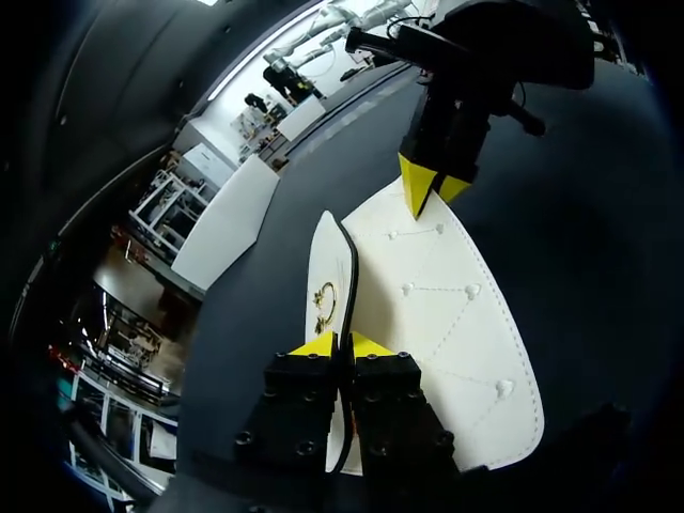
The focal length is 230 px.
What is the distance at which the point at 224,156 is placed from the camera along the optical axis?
4446 millimetres

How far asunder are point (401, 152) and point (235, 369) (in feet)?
1.117

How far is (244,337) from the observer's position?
1.027ft

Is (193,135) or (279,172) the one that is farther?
(193,135)

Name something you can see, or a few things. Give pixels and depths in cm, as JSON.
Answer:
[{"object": "flat cream-white stitched bag", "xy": [449, 322], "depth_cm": 8.9}]

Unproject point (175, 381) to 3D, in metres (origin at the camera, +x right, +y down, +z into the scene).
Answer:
(-2.596, 1.980, 2.408)

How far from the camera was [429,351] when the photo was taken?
9.0cm

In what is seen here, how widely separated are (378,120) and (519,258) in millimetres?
504

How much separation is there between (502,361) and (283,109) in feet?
18.023

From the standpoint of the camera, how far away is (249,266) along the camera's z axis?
465mm

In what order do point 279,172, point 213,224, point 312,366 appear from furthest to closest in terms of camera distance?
point 279,172, point 213,224, point 312,366

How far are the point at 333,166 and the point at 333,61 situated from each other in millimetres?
4977

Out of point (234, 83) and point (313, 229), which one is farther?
point (234, 83)

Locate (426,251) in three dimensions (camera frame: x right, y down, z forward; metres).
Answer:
(0.047, -0.002, 0.118)

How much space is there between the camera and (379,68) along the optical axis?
4.626ft

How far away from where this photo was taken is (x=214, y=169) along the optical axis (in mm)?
4077

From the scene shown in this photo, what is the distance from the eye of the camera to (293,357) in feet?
0.289

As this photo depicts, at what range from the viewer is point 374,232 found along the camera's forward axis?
162 millimetres
